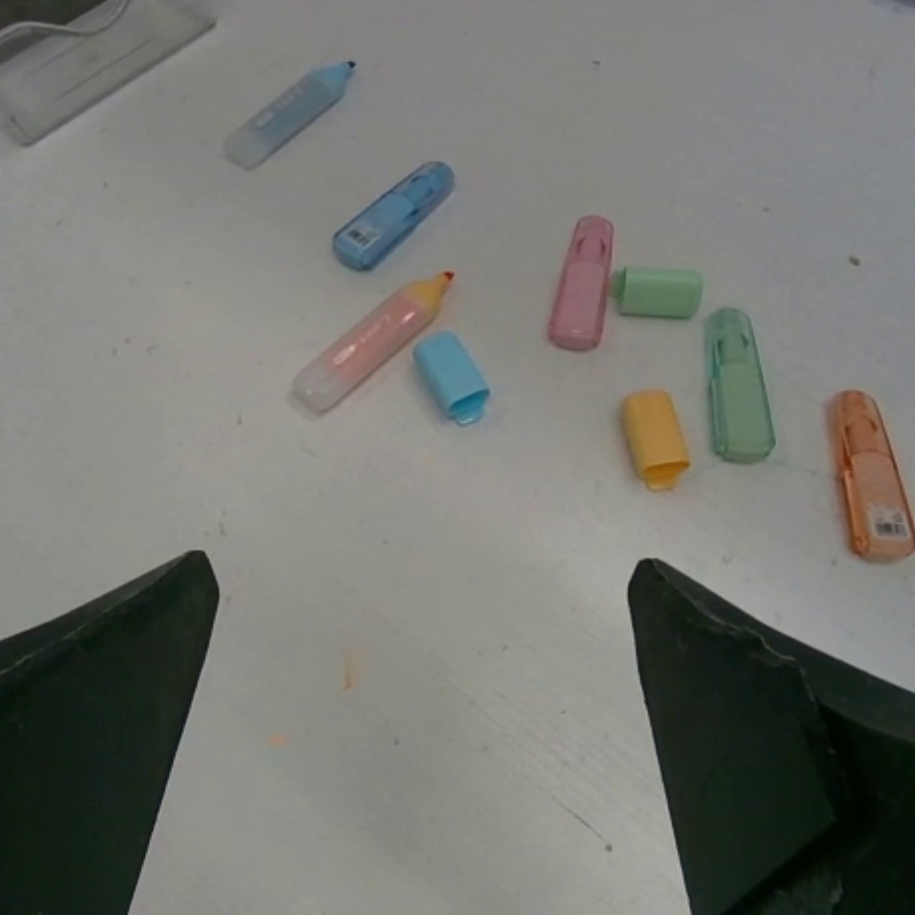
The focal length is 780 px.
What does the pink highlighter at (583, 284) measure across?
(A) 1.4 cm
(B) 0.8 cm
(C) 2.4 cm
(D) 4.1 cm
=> (C) 2.4 cm
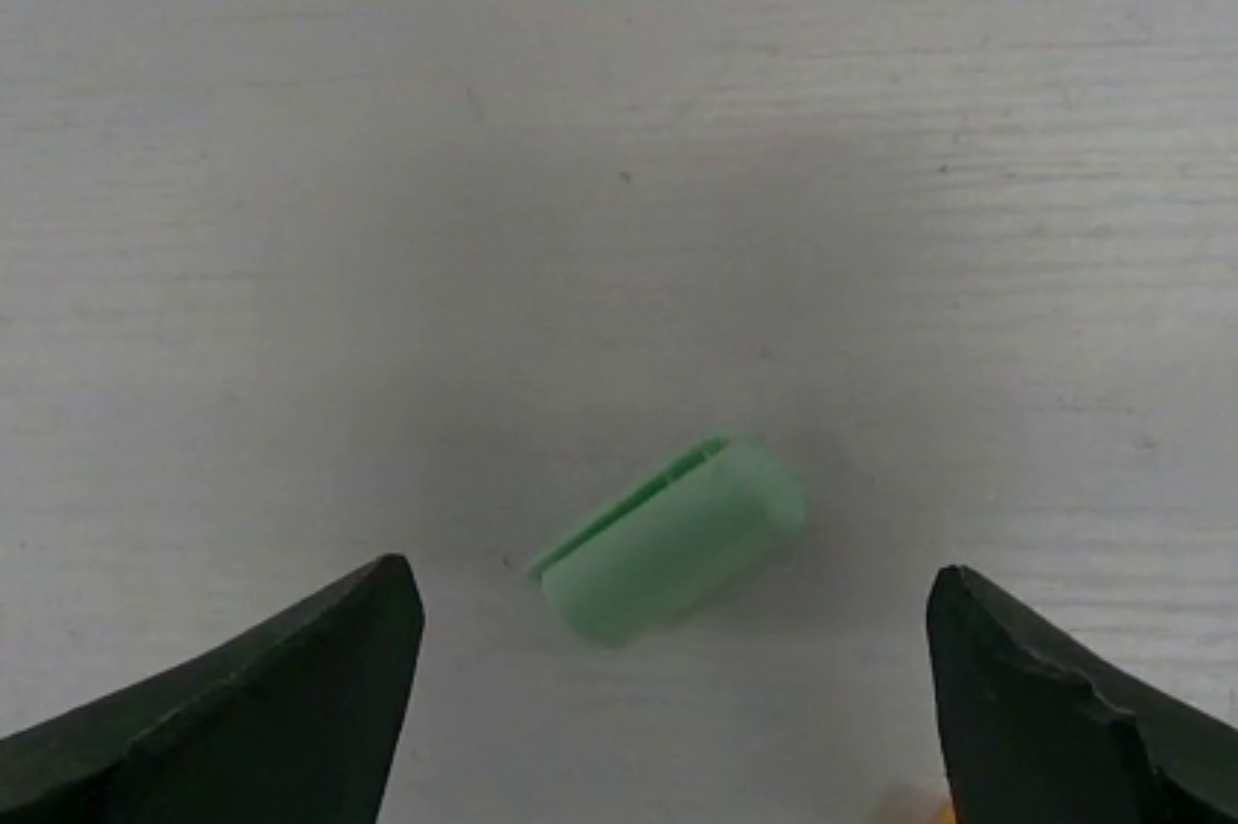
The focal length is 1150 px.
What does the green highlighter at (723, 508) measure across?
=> 2.1 cm
